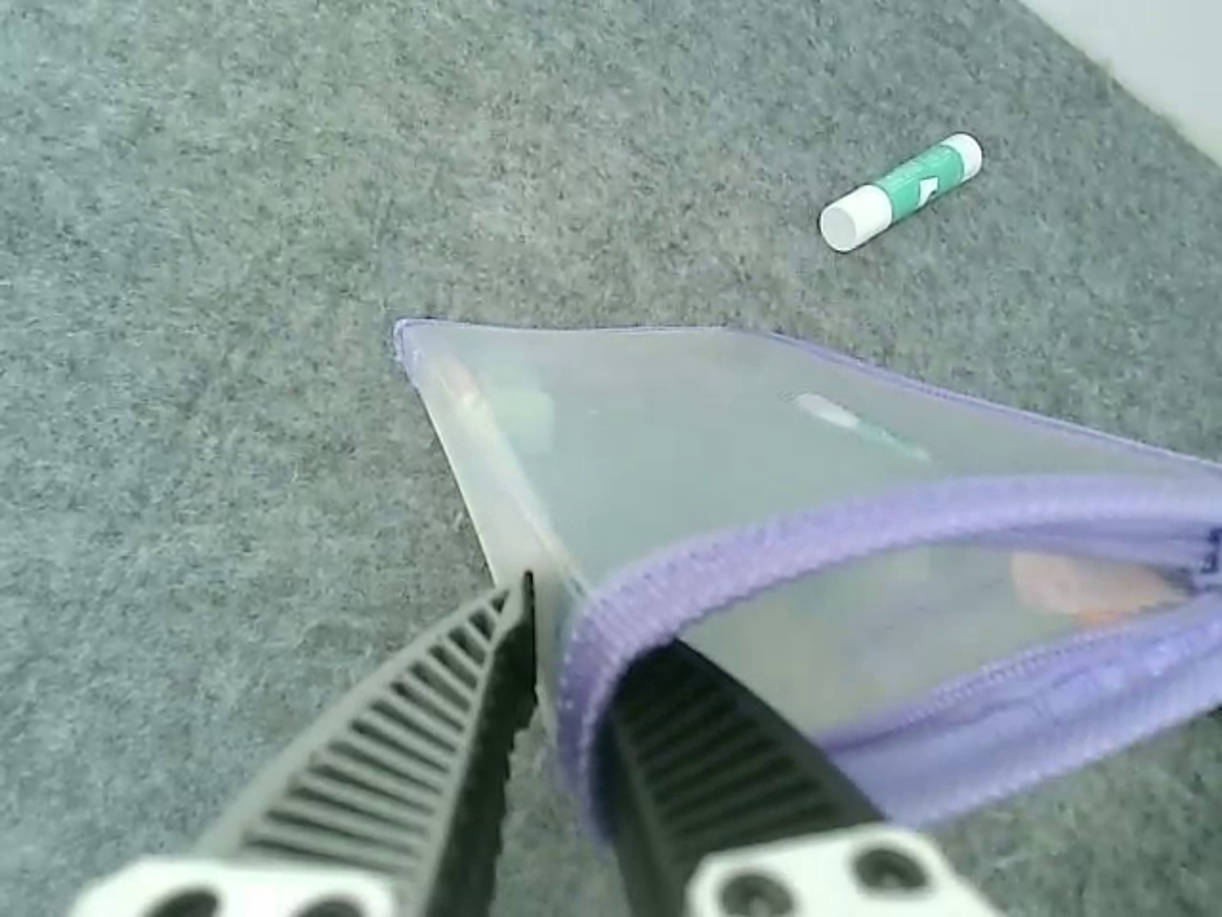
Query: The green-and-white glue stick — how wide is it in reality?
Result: 2.0 cm
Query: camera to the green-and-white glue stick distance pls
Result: 36.8 cm
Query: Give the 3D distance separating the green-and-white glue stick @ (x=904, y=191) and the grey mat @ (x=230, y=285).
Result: 26.9 cm
